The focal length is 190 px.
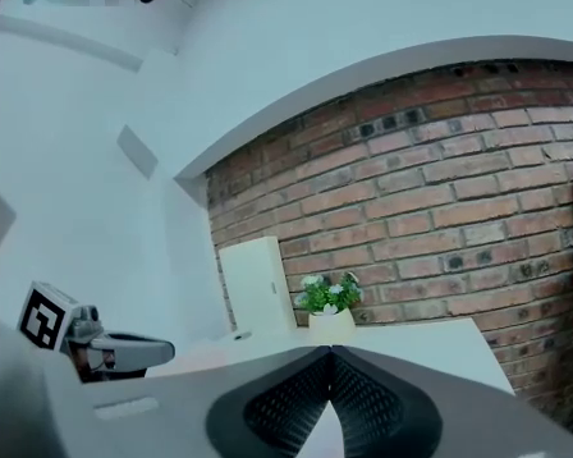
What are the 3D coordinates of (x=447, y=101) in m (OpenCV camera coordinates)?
(0.407, -0.367, 0.365)

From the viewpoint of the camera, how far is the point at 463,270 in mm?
339

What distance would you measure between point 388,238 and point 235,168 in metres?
0.64

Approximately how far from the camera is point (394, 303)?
1.437 feet

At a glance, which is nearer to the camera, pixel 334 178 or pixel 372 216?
pixel 372 216

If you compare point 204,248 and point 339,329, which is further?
point 204,248

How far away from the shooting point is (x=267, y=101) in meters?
0.51

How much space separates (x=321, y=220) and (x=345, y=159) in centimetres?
19.5

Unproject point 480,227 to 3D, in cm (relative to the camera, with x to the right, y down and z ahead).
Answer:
(45.7, -1.8, 32.1)

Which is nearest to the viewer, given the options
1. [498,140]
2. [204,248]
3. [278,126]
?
[498,140]

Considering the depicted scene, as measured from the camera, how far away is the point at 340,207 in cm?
54.1

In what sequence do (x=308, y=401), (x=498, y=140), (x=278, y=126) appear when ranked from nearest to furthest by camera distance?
(x=308, y=401) → (x=498, y=140) → (x=278, y=126)

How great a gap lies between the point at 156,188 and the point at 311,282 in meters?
0.73

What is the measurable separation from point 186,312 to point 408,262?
80.9 cm

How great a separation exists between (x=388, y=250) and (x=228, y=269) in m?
0.54

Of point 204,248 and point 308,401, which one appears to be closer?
point 308,401

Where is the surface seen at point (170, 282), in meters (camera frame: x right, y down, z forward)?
(-0.455, 0.193, 0.710)

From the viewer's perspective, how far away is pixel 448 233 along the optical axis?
0.37 metres

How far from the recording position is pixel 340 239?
535 mm

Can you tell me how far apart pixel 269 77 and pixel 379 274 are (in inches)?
25.66

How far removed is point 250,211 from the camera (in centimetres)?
74.3

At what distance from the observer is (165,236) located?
0.74 m

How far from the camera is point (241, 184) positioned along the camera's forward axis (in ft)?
2.54
